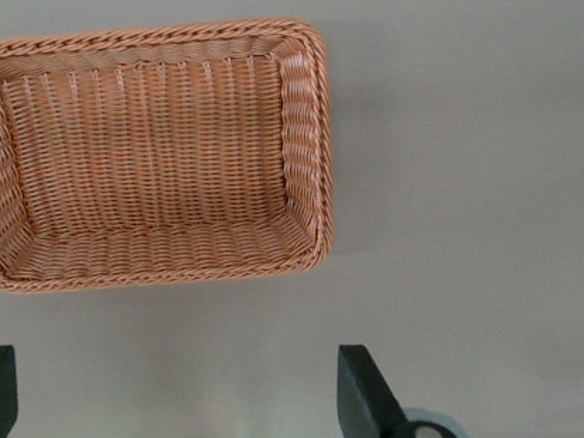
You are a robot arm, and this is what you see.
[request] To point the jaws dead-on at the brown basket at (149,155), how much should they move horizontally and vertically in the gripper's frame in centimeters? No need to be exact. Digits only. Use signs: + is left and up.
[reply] [5, 2]
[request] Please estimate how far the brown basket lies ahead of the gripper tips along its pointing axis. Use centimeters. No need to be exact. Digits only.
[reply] 39
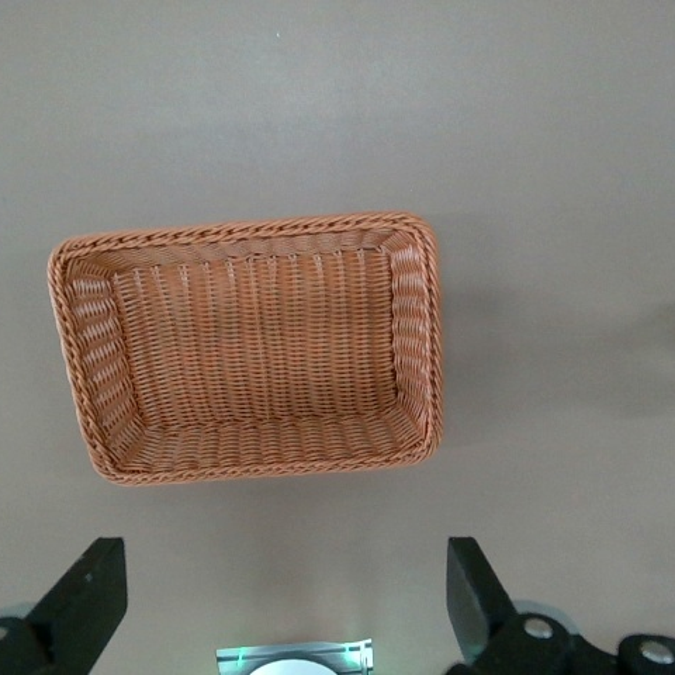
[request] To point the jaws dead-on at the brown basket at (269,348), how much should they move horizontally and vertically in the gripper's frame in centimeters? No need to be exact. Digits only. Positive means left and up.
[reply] [4, 2]
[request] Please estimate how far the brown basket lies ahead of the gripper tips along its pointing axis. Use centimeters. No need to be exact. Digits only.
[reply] 39
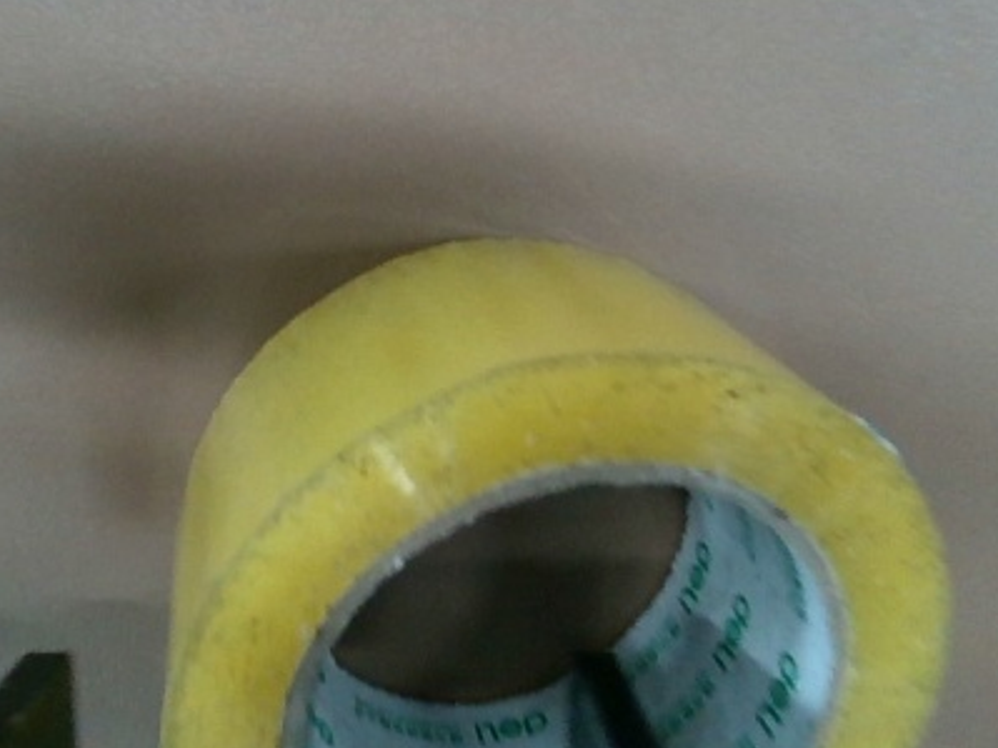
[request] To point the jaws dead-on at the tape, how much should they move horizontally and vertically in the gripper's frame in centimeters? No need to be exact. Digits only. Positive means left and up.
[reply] [-2, 6]
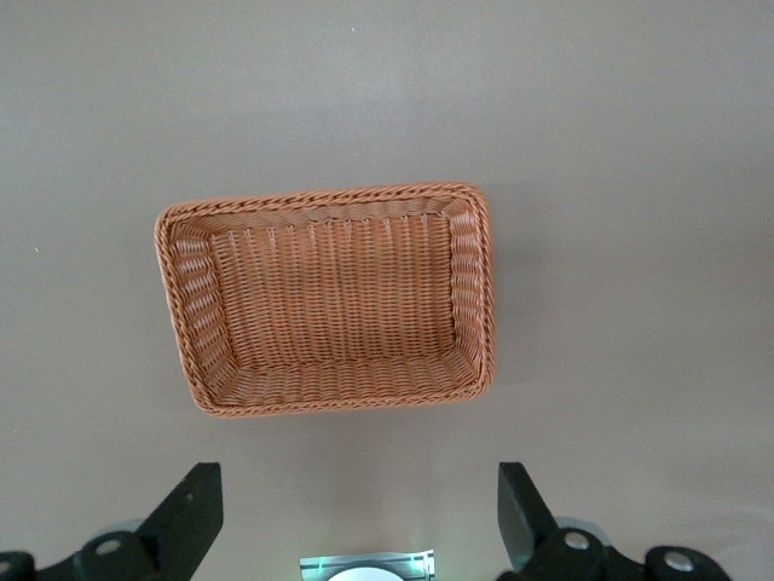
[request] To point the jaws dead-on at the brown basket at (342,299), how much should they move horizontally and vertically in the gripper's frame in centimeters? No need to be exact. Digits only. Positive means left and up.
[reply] [5, 2]
